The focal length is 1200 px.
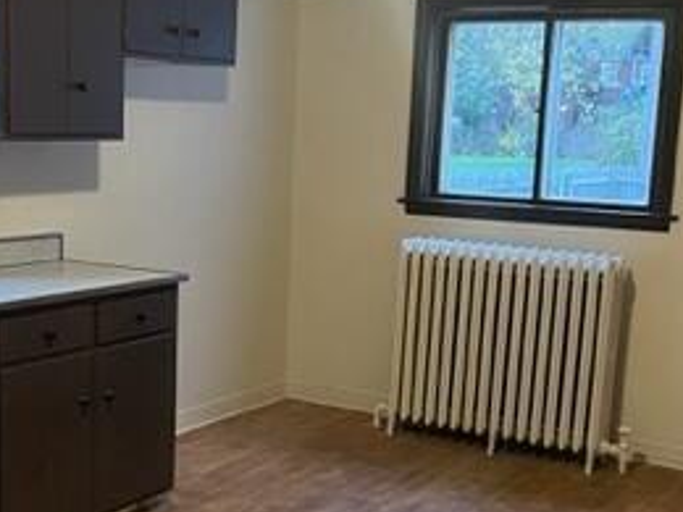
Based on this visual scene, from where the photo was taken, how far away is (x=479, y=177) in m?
5.58

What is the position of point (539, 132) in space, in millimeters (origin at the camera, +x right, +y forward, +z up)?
(860, 5383, 534)

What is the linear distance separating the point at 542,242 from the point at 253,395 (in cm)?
157

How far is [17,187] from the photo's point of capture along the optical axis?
4298 mm

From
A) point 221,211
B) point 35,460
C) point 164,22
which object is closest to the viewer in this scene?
point 35,460

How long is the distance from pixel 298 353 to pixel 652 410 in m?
1.77

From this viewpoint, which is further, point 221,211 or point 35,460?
point 221,211

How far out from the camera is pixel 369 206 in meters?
5.80

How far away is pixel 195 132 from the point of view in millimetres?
5226

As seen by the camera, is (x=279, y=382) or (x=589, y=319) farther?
(x=279, y=382)

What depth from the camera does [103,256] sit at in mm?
4723

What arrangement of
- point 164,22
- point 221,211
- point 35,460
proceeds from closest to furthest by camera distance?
point 35,460
point 164,22
point 221,211

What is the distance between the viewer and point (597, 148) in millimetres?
5295

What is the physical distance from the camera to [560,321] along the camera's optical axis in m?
5.09

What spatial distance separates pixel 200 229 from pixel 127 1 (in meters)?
1.30

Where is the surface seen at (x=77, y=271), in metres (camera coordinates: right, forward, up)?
(-0.94, 4.18, -0.06)

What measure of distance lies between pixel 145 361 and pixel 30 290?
552 millimetres

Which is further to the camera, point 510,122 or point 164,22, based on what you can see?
point 510,122

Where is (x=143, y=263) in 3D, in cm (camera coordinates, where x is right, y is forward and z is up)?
(-84, 499, -3)

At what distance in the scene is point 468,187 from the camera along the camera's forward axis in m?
5.60

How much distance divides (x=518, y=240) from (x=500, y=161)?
0.37 m

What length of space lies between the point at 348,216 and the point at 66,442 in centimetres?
241

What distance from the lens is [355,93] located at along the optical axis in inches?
228
